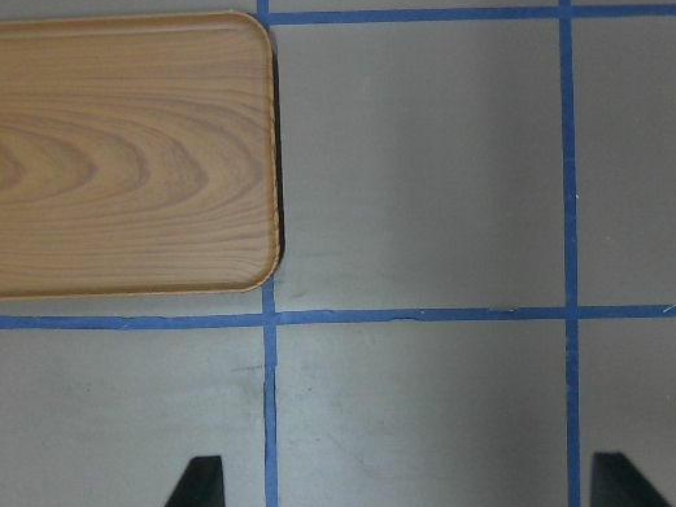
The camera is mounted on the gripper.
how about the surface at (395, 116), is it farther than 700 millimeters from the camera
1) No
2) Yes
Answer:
1) No
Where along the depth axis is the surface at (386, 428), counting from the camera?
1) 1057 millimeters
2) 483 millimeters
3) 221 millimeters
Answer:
2) 483 millimeters
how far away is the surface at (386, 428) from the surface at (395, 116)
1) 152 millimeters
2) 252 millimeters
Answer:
2) 252 millimeters
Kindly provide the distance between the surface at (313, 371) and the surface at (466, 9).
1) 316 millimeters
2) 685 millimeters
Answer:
1) 316 millimeters
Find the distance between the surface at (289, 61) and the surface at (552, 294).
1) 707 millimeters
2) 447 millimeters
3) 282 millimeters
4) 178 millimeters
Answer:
3) 282 millimeters
